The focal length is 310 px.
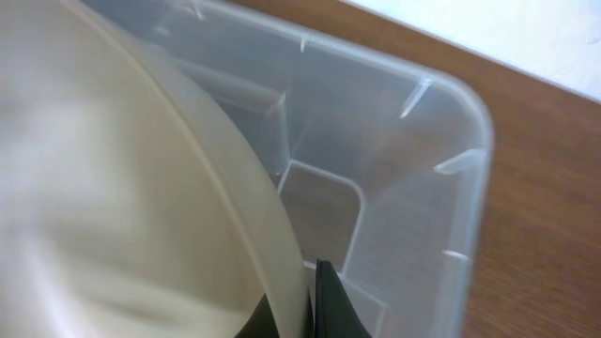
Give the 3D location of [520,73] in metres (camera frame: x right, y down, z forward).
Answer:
(0.227, -0.096, 0.307)

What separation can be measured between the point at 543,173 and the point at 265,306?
1.020 ft

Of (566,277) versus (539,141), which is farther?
(539,141)

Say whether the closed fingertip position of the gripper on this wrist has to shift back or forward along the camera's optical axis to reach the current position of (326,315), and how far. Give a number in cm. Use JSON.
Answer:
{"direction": "back", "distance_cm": 3.1}

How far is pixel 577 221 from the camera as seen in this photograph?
10.34 inches

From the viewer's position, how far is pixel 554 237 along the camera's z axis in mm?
257

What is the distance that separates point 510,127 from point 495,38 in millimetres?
84

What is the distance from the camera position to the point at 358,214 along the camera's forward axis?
250mm

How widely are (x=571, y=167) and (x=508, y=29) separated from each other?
0.457 ft

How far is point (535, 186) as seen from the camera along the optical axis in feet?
0.887

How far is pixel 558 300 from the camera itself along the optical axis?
24.1 centimetres

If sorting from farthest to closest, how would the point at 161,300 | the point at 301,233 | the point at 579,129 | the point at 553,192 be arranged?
the point at 579,129 → the point at 553,192 → the point at 301,233 → the point at 161,300

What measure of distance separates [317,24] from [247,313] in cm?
28.4

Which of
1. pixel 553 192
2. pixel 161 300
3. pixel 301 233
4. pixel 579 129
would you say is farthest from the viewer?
pixel 579 129

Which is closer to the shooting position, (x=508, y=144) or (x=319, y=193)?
(x=319, y=193)

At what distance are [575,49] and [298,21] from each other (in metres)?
0.249

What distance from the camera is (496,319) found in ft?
0.769

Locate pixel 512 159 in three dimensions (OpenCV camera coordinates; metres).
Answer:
(0.197, -0.008, 0.278)

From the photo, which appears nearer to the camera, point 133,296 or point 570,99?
point 133,296

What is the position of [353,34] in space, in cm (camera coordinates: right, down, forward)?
(5.7, -13.7, 31.1)

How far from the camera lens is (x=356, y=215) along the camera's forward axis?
0.250 meters

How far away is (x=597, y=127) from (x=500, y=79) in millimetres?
100

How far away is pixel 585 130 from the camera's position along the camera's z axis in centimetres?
29.1

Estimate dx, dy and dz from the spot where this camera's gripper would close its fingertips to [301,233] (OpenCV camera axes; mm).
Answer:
(4, 17, 148)

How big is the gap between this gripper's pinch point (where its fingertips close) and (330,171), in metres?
0.165

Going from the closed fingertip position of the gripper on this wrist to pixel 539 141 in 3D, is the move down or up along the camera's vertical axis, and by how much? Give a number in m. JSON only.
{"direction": "up", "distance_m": 0.060}

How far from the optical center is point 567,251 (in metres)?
0.254
